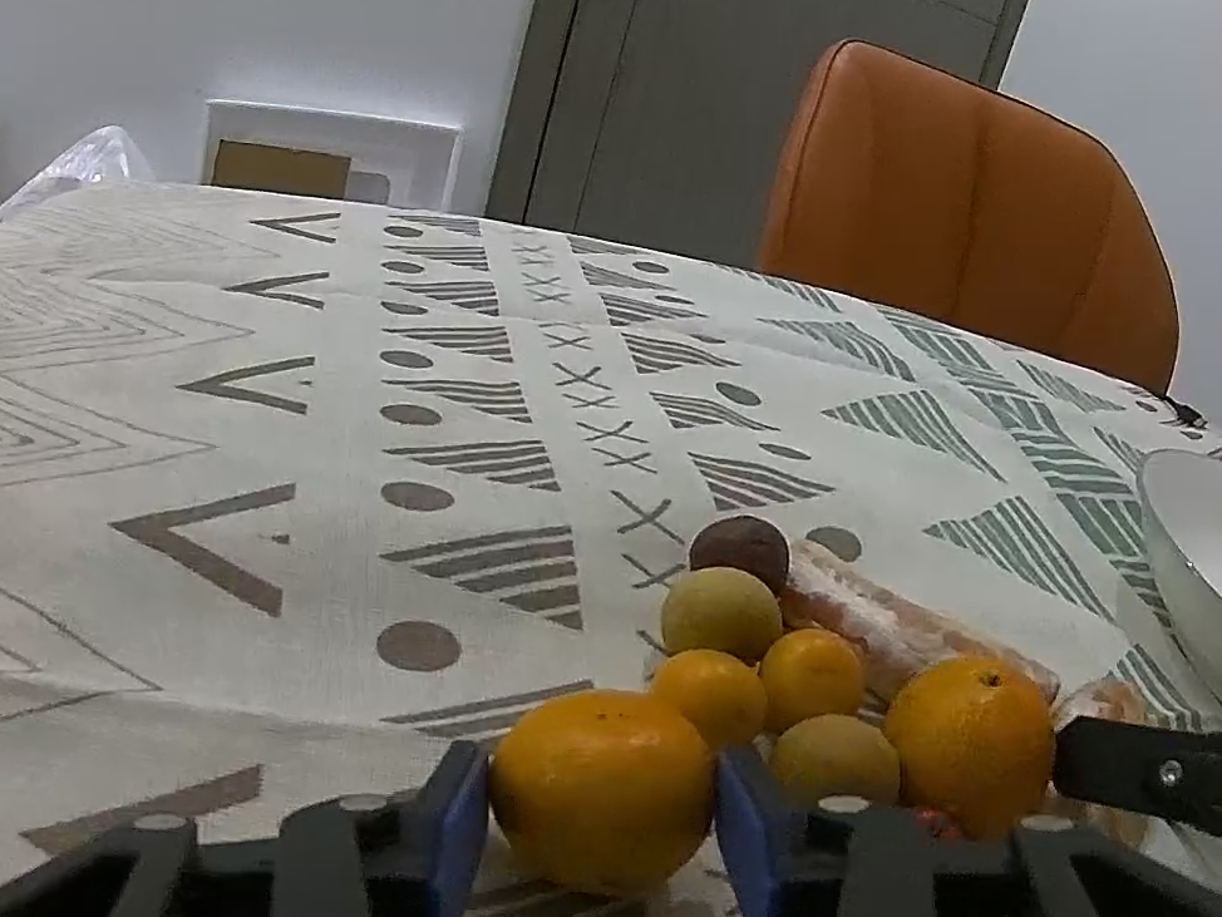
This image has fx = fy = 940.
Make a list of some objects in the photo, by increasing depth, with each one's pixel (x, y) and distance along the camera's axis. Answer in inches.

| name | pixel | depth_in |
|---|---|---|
| small yellow fruit | [819, 757] | 7.2 |
| small yellow fruit | [729, 610] | 8.5 |
| bread stick | [896, 637] | 8.9 |
| dark brown round fruit | [753, 546] | 9.4 |
| brown leather chair | [900, 181] | 28.2 |

